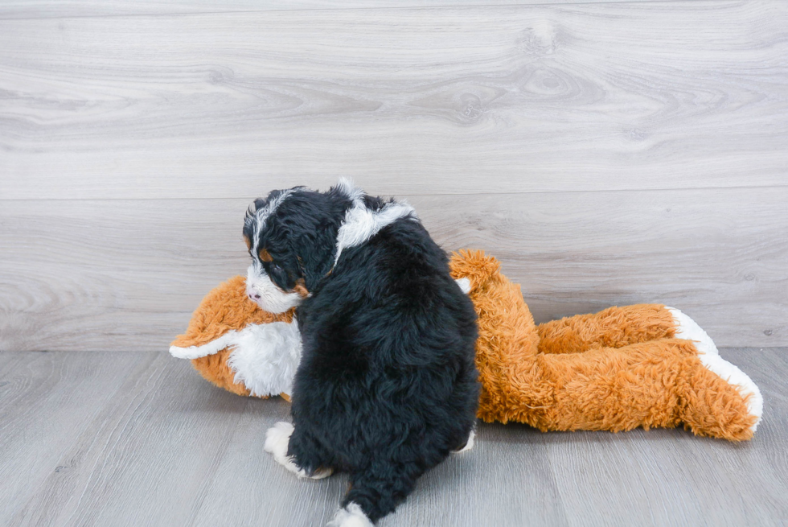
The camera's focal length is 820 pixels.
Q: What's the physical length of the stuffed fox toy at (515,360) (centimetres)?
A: Looks like 62.0 cm.
